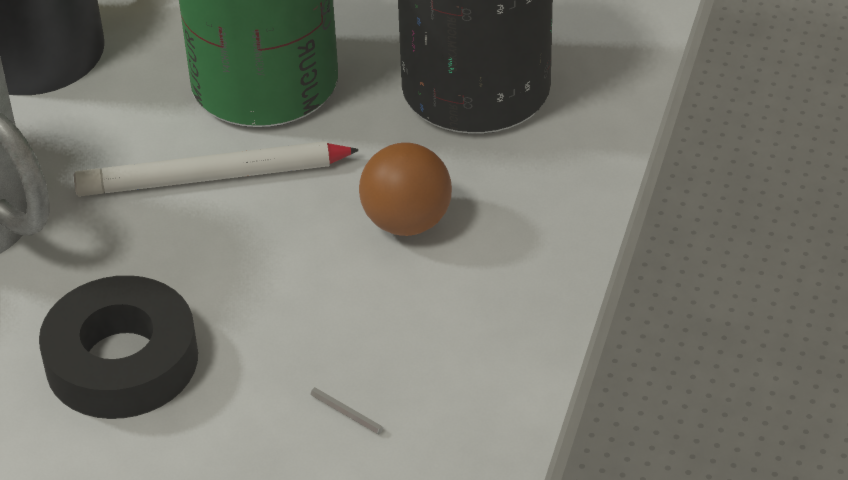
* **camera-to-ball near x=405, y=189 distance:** 93.9cm.
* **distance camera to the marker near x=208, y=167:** 99.1cm.
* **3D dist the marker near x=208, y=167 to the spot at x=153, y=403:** 14.1cm.
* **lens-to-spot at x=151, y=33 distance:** 107.8cm.
